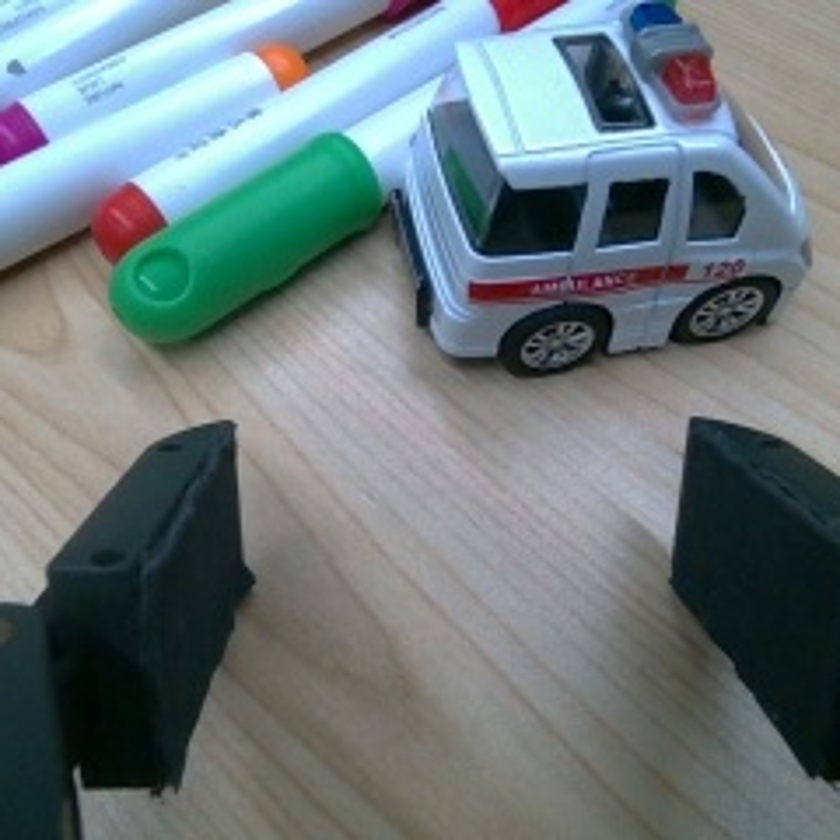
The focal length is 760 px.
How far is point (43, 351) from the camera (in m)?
0.126
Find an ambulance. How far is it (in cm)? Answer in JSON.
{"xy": [603, 215], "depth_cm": 10.1}
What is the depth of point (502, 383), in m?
0.123
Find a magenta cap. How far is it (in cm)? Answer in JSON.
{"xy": [12, 131], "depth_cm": 13.4}
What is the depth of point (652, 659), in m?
0.100
